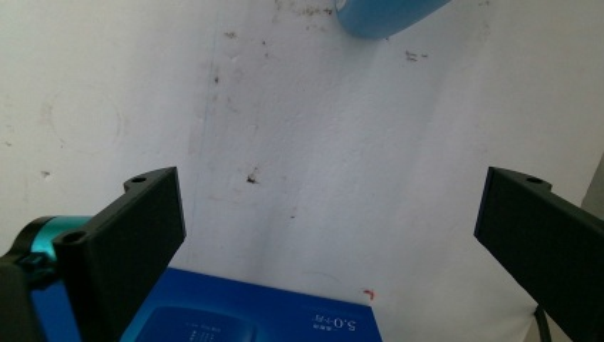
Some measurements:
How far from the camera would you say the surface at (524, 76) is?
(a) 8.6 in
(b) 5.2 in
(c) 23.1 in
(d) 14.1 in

(a) 8.6 in

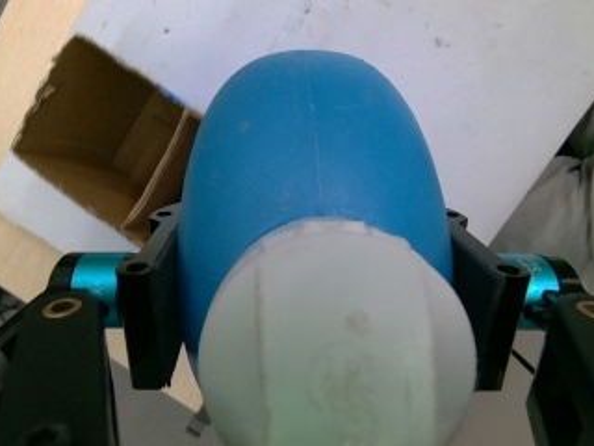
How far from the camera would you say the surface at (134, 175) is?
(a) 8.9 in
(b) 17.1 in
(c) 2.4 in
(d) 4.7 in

(b) 17.1 in

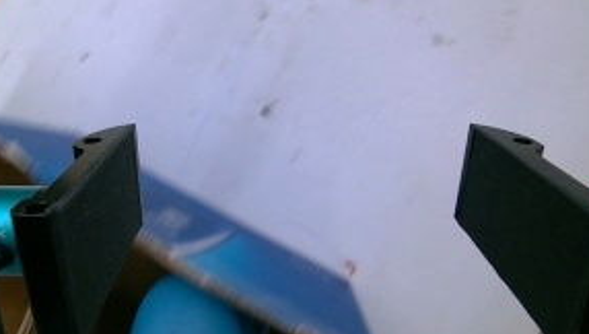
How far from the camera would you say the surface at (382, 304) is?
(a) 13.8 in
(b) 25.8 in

(a) 13.8 in

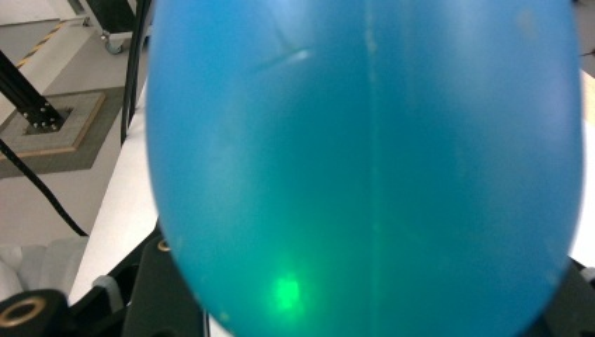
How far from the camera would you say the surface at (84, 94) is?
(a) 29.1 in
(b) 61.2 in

(b) 61.2 in

